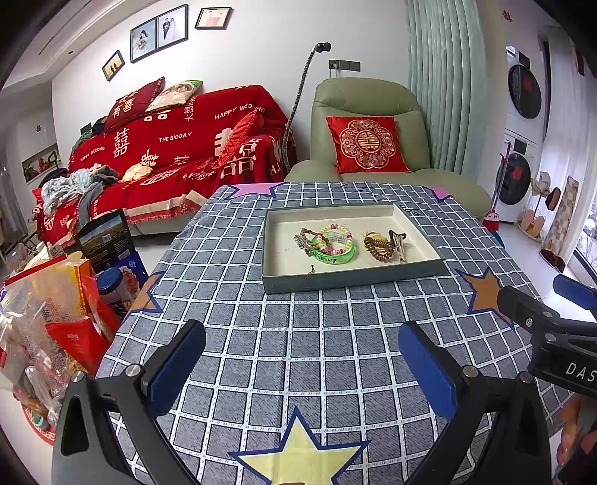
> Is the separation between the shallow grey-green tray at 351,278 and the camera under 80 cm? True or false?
true
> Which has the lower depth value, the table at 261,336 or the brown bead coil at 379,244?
Pretty sure it's the table.
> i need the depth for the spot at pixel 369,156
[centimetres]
Somewhere near 108.4 cm.
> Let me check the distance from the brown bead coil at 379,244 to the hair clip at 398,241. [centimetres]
They're about 3.6 cm apart.
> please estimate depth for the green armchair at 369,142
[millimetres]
1083 mm from the camera.
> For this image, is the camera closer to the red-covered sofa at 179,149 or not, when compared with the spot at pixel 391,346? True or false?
false
